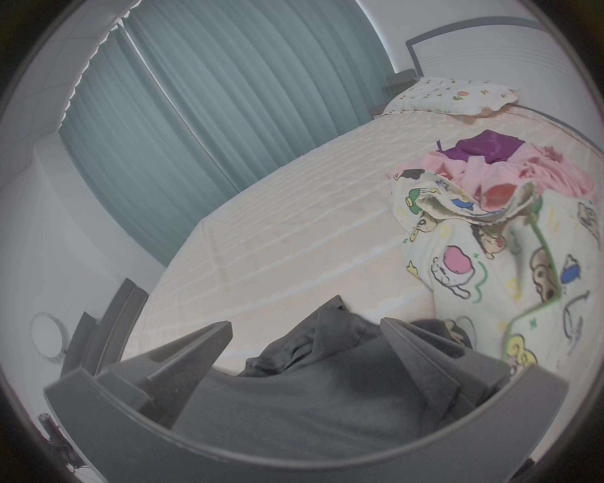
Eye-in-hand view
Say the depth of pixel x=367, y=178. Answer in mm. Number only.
364
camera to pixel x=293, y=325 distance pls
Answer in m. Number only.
0.199
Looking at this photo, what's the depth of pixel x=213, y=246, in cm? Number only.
56.6
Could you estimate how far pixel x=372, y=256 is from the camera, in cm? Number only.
21.4
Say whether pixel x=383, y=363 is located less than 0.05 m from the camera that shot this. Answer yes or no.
no
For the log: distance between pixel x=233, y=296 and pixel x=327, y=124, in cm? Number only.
136.6
